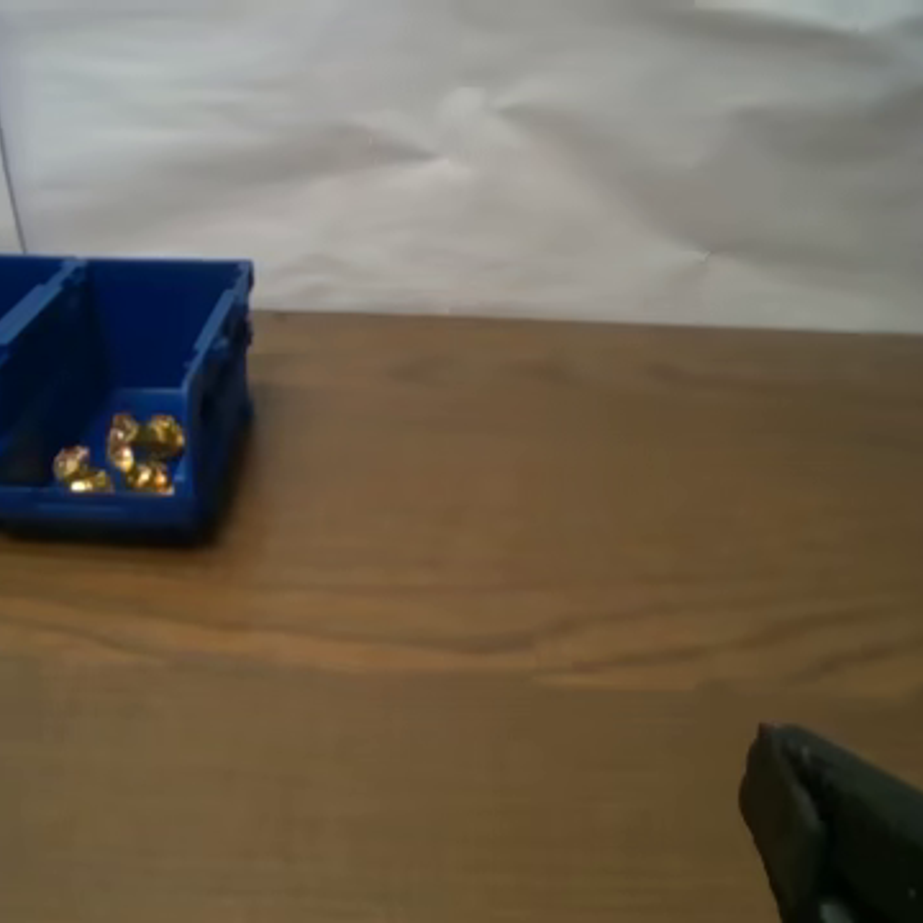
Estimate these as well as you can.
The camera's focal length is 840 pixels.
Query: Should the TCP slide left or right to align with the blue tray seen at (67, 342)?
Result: left
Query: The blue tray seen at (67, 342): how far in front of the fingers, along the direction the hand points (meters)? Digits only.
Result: 0.301
